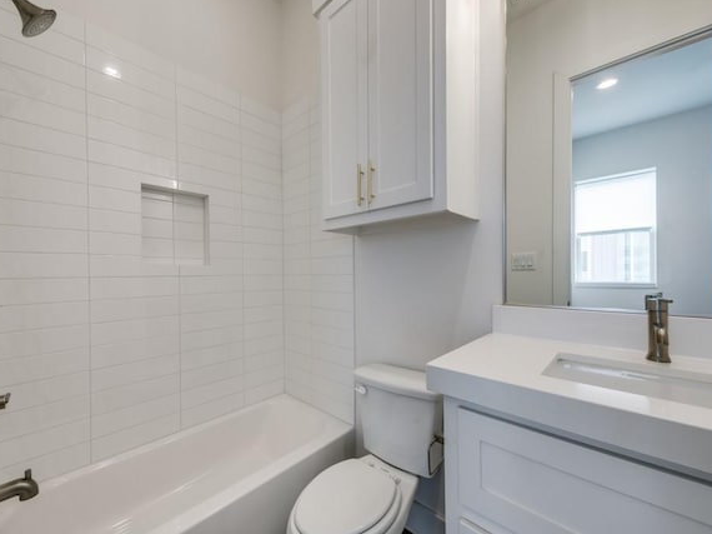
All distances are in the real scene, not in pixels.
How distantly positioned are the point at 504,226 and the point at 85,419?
2.00 metres

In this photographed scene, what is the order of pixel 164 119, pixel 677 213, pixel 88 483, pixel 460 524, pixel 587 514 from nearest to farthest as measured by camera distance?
pixel 587 514 → pixel 460 524 → pixel 677 213 → pixel 88 483 → pixel 164 119

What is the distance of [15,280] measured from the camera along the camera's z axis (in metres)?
1.16

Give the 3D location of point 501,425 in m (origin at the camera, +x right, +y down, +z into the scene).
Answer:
(0.33, 0.37, 0.71)

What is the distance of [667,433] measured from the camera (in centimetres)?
51

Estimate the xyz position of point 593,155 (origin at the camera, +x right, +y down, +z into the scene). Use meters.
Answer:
(0.80, -0.37, 1.08)

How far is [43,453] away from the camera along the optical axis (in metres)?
1.21

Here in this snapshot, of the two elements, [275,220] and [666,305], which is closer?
[666,305]

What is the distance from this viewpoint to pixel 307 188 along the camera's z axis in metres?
1.97

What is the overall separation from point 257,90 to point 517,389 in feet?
7.30

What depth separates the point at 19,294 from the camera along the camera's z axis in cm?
117

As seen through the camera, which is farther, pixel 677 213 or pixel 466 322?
pixel 466 322

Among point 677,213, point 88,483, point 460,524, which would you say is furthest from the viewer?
point 88,483

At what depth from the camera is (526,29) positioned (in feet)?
4.00

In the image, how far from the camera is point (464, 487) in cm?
78

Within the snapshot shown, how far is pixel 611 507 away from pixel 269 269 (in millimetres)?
1875

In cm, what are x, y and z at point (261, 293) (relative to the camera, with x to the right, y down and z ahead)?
(-64, 18, 201)

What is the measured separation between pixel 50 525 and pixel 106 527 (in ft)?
0.70

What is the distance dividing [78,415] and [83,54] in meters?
1.63

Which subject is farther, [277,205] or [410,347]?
[277,205]

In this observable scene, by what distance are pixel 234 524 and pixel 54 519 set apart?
2.52ft

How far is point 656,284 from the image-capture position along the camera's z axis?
96 cm

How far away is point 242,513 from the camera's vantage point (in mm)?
1152
